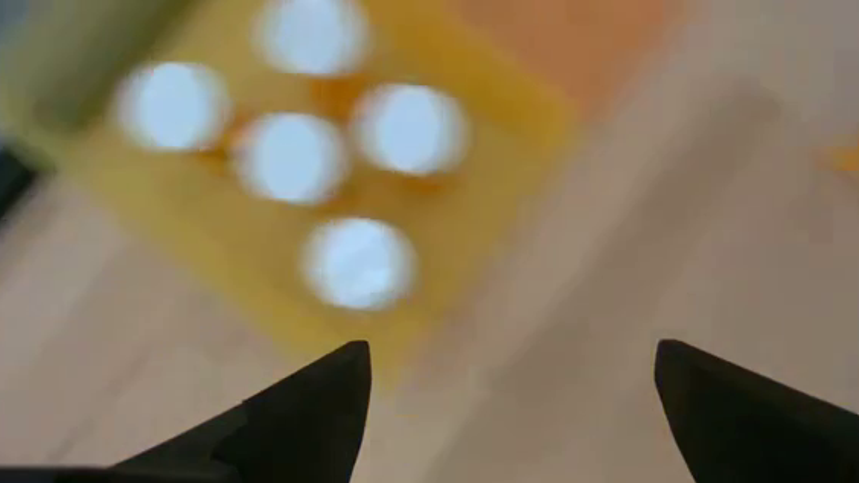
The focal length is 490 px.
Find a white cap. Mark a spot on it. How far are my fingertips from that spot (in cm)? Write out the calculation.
Where the fingertips would meet: at (516, 365), depth: about 11.0 cm
White cap: at (357, 258), depth: about 23.9 cm
Ahead = object depth - fingertip depth = 23.9 - 11.0 = 12.9 cm
Right of the fingertips: about -6.5 cm
Down from the fingertips: about -2.9 cm
Distance = sqrt(ahead^2 + right^2 + down^2) = sqrt(12.9^2 + (-6.5)^2 + (-2.9)^2) = 14.7 cm
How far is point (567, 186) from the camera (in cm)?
31.2
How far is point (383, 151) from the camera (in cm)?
24.2
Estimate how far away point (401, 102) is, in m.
0.243
